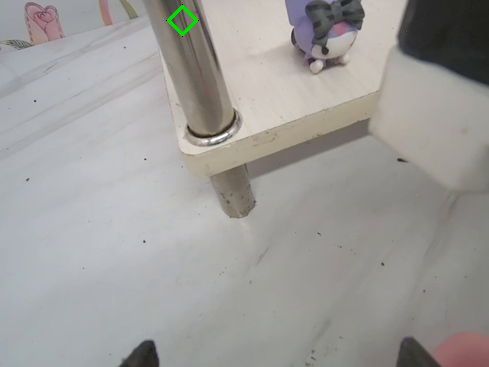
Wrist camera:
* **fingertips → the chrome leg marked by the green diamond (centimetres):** 12.0
